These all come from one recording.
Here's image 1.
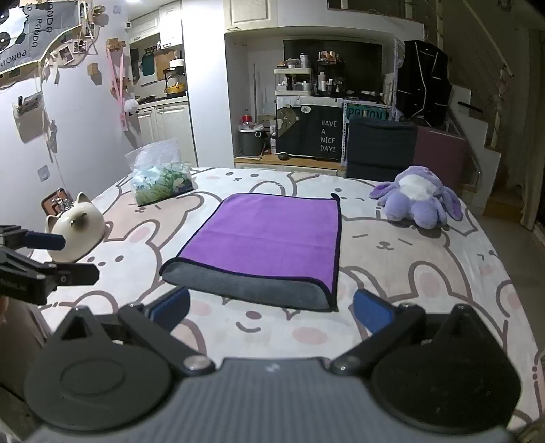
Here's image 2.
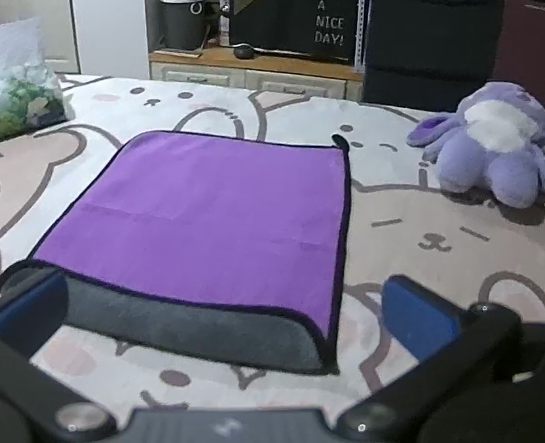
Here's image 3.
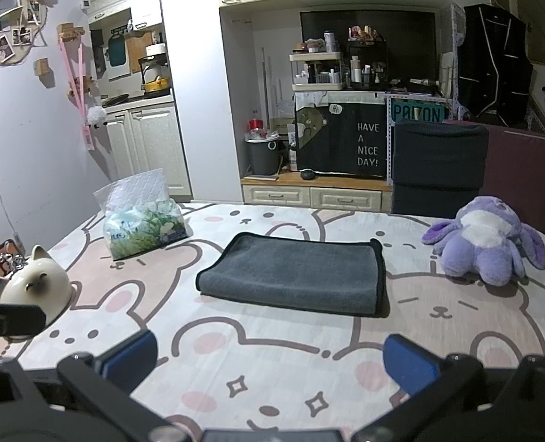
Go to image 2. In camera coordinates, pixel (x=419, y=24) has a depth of 47.0 inches.
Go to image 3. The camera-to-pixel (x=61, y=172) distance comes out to 44.5 inches.
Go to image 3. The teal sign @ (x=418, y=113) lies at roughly 77.1 inches from the camera.
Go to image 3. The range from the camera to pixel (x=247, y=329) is 19.4 inches.
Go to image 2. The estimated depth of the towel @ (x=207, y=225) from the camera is 19.7 inches.
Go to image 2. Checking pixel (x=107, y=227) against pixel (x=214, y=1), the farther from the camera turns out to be pixel (x=214, y=1).
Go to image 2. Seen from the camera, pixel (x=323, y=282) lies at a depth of 17.4 inches.
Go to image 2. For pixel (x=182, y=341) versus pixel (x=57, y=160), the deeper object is pixel (x=57, y=160).
